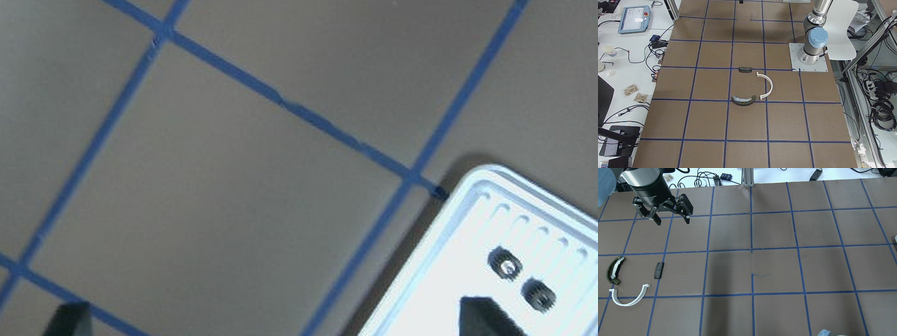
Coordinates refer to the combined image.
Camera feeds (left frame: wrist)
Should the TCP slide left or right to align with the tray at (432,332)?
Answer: For the tray at (432,332), it's right.
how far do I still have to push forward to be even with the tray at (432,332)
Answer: 0.336 m along the approach axis.
